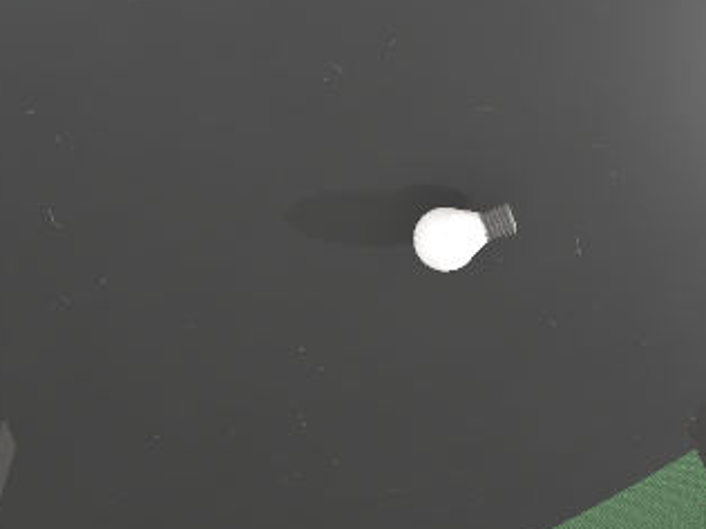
[INFO] depth reading for point (649,61): 14 inches
[INFO] nearer item, point (48,126) vs point (170,315): point (48,126)
[INFO] nearer the camera, point (101,68) or point (150,304): point (101,68)
[INFO] point (21,222) z distance from camera: 15 inches
[INFO] depth at the bulb at (459,235): 15 inches
[INFO] measured depth of point (394,333): 18 inches
[INFO] point (101,68) ↔ the bulb at (459,235) distance: 8 inches
